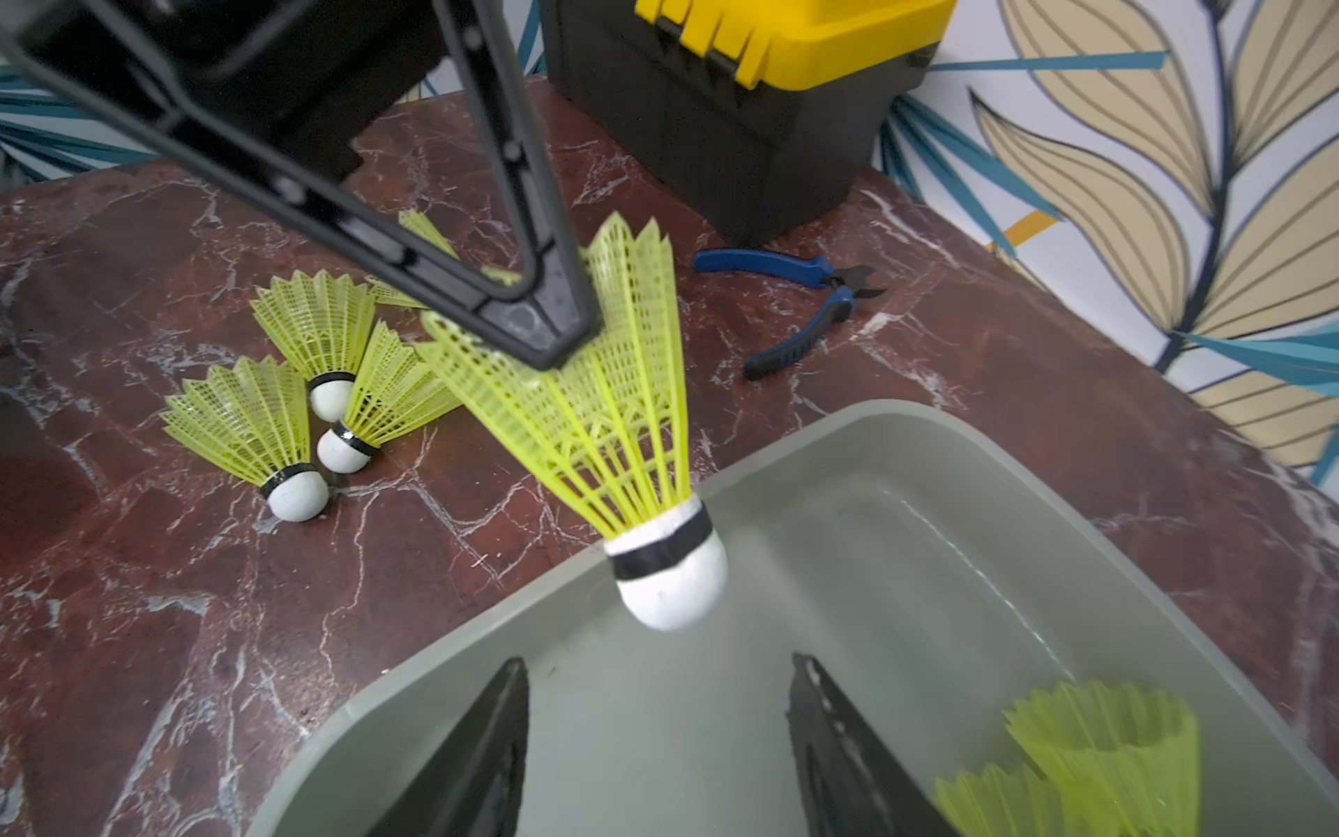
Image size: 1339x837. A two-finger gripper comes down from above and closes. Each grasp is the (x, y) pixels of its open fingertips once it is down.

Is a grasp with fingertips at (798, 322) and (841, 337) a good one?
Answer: Yes

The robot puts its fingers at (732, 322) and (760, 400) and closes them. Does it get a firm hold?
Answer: No

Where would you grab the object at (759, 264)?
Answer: [[803, 307], [832, 356]]

